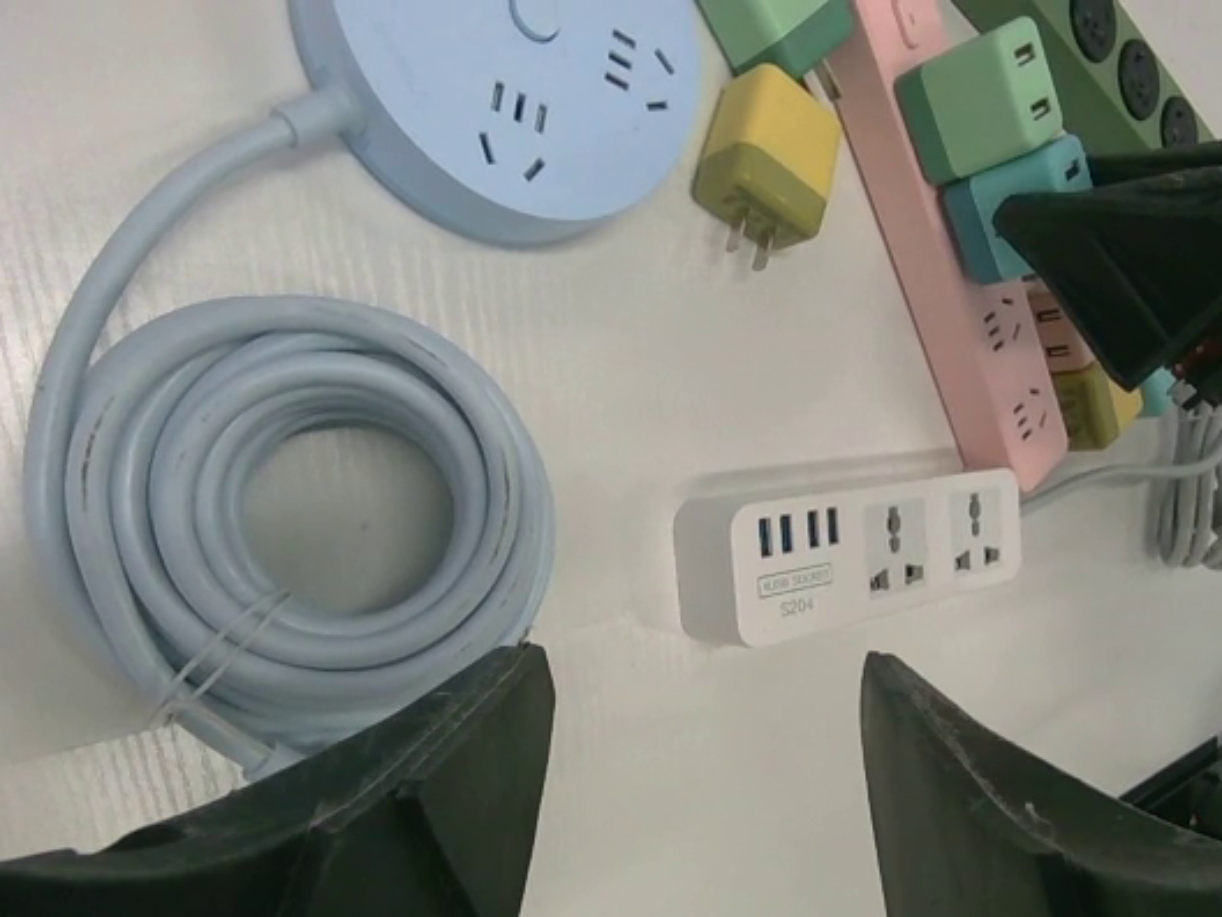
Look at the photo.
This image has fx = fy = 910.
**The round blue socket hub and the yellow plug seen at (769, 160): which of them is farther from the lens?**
yellow plug

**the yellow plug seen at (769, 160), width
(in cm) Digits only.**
4.6

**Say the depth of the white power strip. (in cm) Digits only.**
31.0

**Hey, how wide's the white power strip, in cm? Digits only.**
4.7

